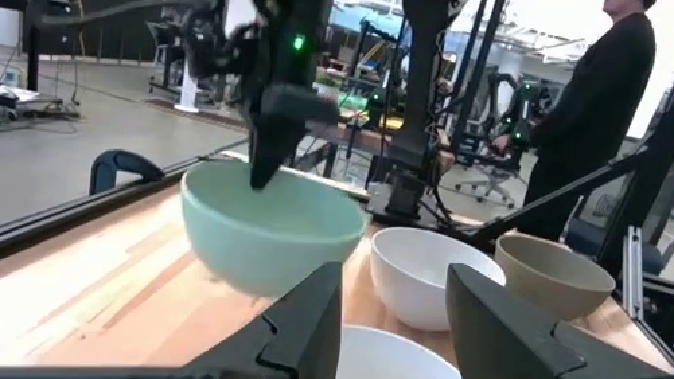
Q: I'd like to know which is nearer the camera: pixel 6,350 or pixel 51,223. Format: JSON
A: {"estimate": "pixel 6,350"}
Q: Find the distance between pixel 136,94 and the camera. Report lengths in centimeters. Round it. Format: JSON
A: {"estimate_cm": 553}
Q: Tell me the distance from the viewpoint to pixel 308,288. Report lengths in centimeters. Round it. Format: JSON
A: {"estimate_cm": 9}
